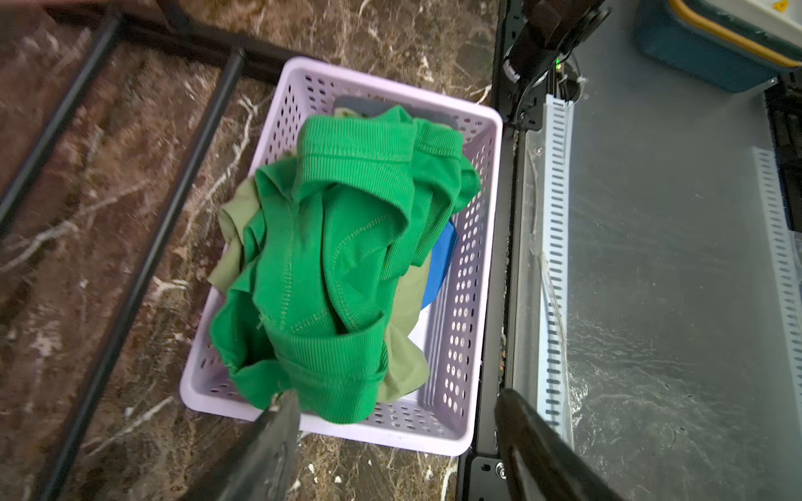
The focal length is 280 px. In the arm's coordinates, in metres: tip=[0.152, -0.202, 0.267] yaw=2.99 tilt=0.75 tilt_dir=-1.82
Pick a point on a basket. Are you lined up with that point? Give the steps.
Basket: pixel (427, 423)
Where the gripper would land if lowered straight down: (380, 361)
Error right in the image: about 0.049 m
Error up in the image: about -0.062 m
Image right, in the arm's axes = (cos(yaw), sin(yaw)) = (cos(2.99), sin(2.99)) = (-0.989, 0.151)
Image up, in the arm's axes = (-sin(yaw), cos(yaw)) = (-0.151, -0.989)
Move = error right * image right + error up * image up = 0.049 * (-0.989, 0.151) + (-0.062) * (-0.151, -0.989) = (-0.039, 0.069) m
New position = tip + move = (0.152, -0.202) + (-0.039, 0.069) = (0.113, -0.133) m
Length of the move = sqrt((-0.039)^2 + 0.069^2) = 0.079 m
Lined up (within 0.02 m)? 0.079 >= 0.02, so no
